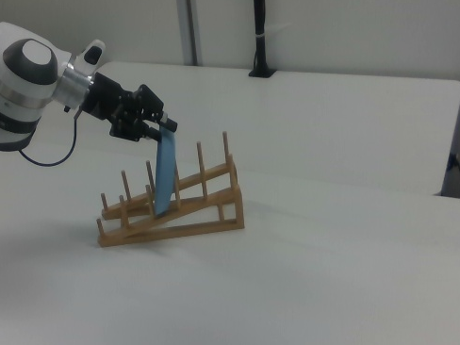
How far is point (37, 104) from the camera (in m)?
0.916
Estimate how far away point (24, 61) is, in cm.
88.3
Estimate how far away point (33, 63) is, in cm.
88.8
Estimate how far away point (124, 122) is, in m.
1.061
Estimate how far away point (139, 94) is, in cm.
100.7
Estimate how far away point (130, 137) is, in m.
1.102
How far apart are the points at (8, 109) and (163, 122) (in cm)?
28.8
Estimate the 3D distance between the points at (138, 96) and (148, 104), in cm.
2.4
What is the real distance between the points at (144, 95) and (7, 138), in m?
0.247
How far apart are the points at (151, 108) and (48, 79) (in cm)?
20.3
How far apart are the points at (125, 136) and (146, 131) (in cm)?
4.2
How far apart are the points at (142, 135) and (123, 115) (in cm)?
5.8
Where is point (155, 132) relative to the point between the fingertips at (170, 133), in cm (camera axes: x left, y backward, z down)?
2.9, -0.8, -0.3
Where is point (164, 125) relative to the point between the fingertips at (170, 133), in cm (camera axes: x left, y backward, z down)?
1.0, 3.1, -1.1
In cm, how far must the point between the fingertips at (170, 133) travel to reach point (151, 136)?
3.6
